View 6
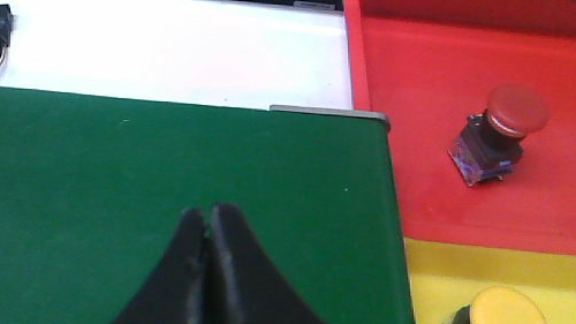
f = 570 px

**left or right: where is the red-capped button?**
right

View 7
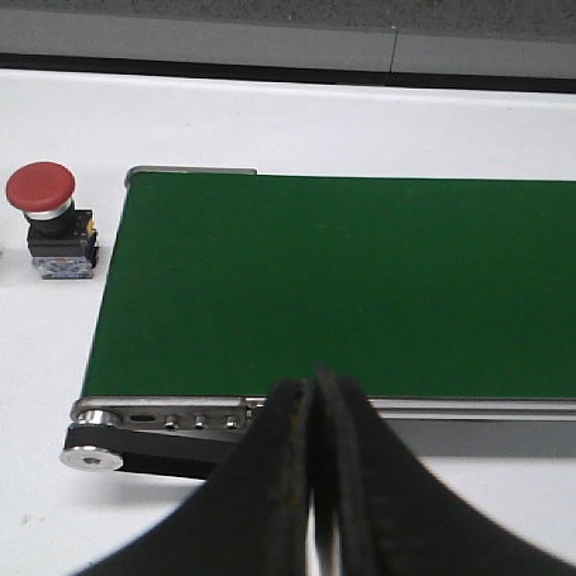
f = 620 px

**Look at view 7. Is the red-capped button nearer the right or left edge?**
left

